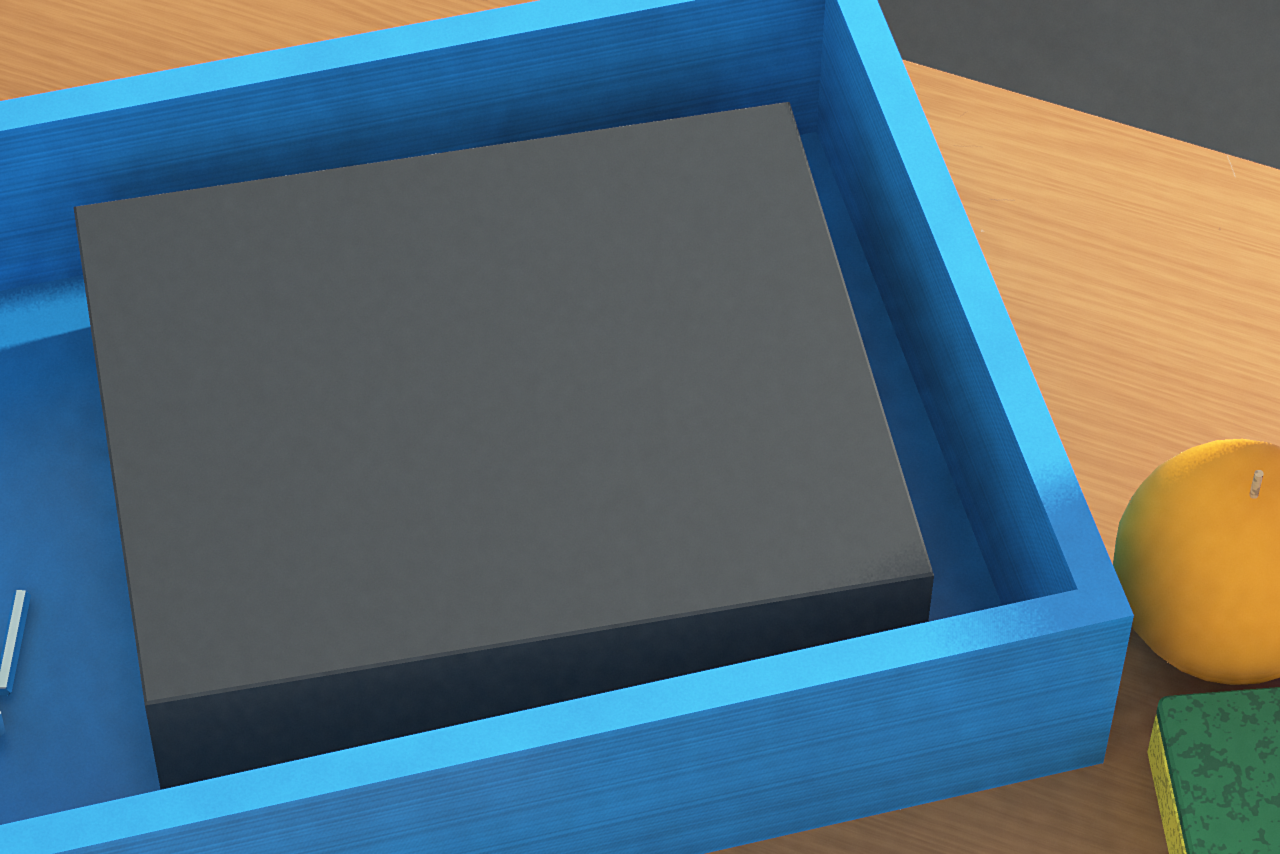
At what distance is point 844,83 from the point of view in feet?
3.698

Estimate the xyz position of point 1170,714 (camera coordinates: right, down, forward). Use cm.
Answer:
(14.8, 8.0, 101.5)

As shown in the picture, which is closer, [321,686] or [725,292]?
[321,686]

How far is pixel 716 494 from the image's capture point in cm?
102.0

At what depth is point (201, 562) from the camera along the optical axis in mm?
1004

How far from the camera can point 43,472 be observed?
109.4cm

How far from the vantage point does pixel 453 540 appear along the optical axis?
101.0cm

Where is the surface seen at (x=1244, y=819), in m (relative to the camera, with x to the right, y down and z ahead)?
(0.165, 0.107, 0.995)

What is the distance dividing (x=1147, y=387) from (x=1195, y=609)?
0.124 metres

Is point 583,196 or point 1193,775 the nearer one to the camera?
point 1193,775

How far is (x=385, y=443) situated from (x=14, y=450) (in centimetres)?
13.5

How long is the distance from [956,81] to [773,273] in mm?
159

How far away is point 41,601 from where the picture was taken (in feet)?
3.495

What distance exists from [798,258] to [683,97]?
3.91 inches

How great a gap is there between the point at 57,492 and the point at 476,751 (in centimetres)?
20.1

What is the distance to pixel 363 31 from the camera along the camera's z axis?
47.53 inches

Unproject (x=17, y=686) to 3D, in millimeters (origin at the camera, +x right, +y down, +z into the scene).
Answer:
(-179, 75, 1048)

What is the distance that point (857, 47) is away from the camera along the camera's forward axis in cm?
110.3

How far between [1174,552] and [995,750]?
74 mm

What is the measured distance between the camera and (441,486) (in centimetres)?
102.1
